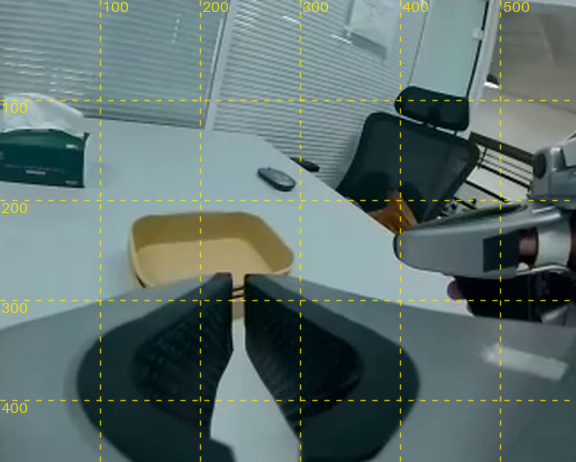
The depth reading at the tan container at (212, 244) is 333 mm.
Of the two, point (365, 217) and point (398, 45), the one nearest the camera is point (365, 217).
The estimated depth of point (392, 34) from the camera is 1065 mm.
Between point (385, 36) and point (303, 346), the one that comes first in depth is point (303, 346).
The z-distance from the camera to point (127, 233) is 327 mm.
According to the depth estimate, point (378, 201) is 1140 mm from the camera.
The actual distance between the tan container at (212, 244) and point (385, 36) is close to 1284 mm.
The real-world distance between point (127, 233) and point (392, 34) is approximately 1393 mm.
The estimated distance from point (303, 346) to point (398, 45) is 1496 mm.
